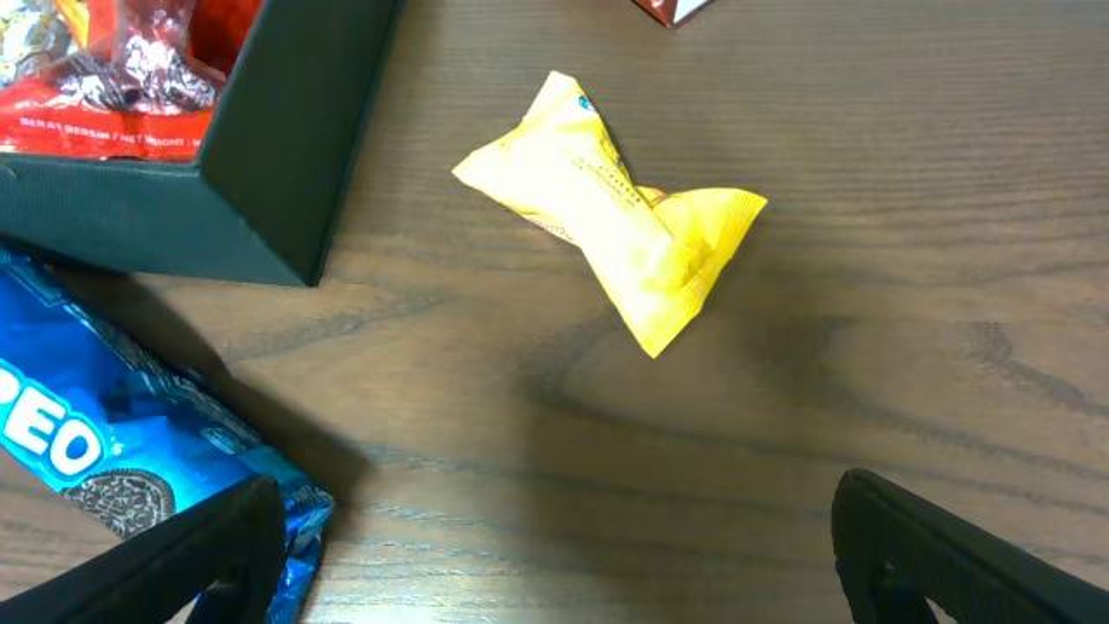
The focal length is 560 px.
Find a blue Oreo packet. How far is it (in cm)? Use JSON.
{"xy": [106, 416], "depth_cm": 16.8}
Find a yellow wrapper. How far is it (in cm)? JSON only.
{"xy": [655, 240], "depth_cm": 18.6}
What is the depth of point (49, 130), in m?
0.194
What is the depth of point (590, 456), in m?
0.198
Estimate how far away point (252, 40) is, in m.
0.174
